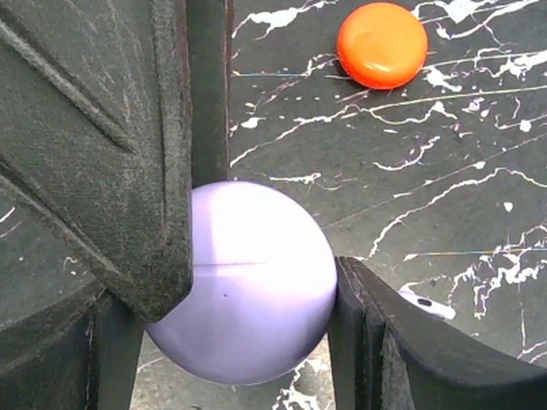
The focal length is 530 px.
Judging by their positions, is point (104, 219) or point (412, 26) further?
point (412, 26)

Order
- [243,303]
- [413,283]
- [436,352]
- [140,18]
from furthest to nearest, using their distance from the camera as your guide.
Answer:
[413,283]
[243,303]
[140,18]
[436,352]

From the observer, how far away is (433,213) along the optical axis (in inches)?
11.24

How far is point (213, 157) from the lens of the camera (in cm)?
14.4

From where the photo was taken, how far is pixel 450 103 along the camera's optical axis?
301 mm

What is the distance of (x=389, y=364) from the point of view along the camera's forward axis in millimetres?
86

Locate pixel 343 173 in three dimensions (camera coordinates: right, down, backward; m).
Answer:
(0.038, -0.017, -0.291)

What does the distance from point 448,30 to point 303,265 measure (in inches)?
9.64

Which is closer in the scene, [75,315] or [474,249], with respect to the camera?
[75,315]

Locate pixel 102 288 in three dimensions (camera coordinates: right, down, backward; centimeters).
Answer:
(-3.7, 1.8, -11.3)

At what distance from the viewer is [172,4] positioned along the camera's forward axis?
0.10 metres

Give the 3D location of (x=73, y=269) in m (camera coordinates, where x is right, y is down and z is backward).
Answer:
(-0.104, 0.034, -0.277)

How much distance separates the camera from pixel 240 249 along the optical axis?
119 millimetres

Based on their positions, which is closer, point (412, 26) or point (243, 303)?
point (243, 303)

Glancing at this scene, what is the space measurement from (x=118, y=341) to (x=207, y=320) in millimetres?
20

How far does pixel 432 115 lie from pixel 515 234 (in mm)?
78

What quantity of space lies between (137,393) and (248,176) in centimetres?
12.4

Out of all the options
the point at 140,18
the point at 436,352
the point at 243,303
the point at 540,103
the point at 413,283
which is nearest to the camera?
the point at 436,352

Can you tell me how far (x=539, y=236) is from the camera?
0.28 metres

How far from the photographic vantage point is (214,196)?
4.92 inches

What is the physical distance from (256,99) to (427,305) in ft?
0.47

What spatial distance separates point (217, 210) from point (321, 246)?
2.6 centimetres

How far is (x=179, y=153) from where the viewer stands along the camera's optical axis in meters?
0.10
